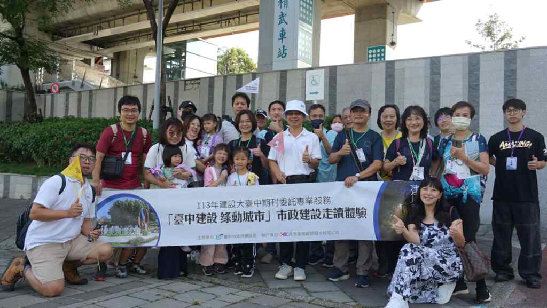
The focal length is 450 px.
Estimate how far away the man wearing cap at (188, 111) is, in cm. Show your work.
Edges: (178, 115), (194, 104)
Actual size ≈ 28.8 cm
Size in the image = √((194 − 178)² + (115 − 104)²) = 19 px
Distance from the camera = focal length × actual size / size in the image = 450 × 28.8 / 19 = 682.1 cm
